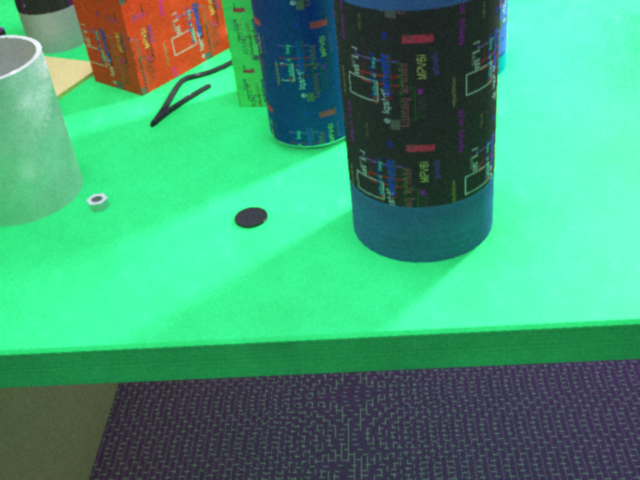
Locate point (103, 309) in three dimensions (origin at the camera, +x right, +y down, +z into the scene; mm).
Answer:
(-127, 41, 480)

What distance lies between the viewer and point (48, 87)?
0.54m

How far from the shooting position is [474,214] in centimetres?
47.7

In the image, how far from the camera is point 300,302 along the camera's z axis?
0.47 meters

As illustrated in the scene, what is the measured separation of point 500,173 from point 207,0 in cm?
33.1

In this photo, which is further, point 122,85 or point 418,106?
point 122,85

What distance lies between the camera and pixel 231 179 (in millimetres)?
583

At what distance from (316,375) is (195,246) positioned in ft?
2.84

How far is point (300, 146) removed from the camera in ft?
1.98

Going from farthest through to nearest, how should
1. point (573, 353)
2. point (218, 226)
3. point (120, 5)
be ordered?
1. point (120, 5)
2. point (218, 226)
3. point (573, 353)

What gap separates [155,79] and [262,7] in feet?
0.64

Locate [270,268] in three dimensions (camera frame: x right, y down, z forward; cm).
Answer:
(-3.0, 1.7, 49.6)

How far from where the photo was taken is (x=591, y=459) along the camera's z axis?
1170mm

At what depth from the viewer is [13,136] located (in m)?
0.53

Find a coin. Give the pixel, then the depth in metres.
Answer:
[251,217], 0.538 metres

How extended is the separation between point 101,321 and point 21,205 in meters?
0.13

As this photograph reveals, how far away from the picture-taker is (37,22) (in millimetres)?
787

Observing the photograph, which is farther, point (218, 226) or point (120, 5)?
point (120, 5)
